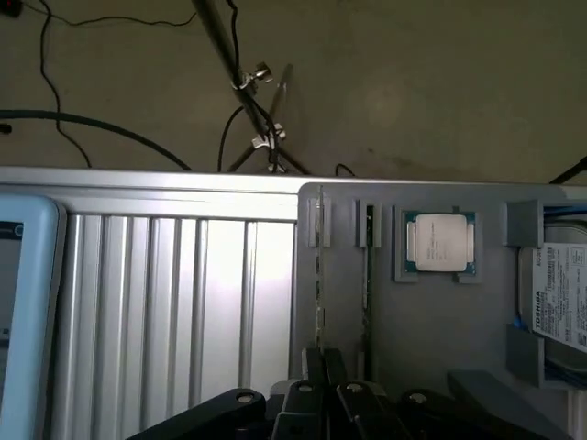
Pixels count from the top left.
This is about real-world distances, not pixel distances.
distance from the point at column 555, row 61 to the point at column 36, row 375 is roughly 149.9cm
Looking at the point at column 21, row 136 and the point at column 36, row 375, the camera sits closer to the point at column 36, row 375.
Measured from the camera, the point at column 123, row 301 is 29.2cm away.
The vector from the point at column 33, row 393 to the point at column 468, row 111 has a length of 125.5cm.
Between the point at column 468, row 111 and the point at column 33, row 393, the more distant from the lens is the point at column 468, row 111.
Relative to the camera, the point at column 555, row 61 sits at a depth of 114.7cm.
The distance from the camera to the point at column 23, row 244 is 26.1cm.
